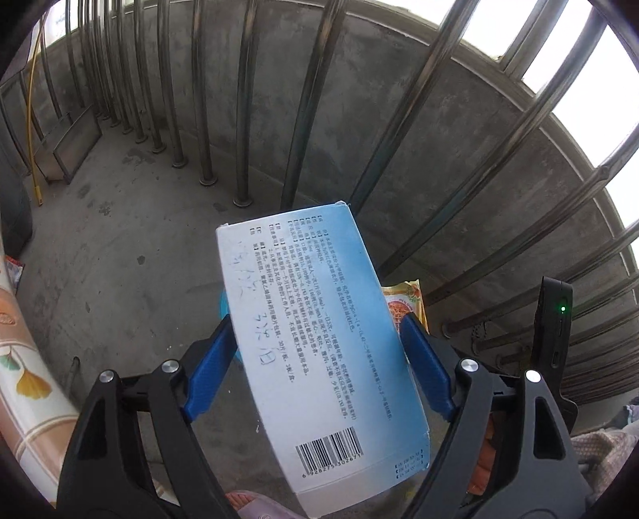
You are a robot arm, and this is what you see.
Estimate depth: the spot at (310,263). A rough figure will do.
5 inches
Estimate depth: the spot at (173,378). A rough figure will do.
3 inches
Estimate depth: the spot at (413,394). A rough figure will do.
4 inches
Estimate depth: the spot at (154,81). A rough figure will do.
20 inches
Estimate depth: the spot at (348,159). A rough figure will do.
23 inches
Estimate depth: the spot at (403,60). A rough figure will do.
13 inches
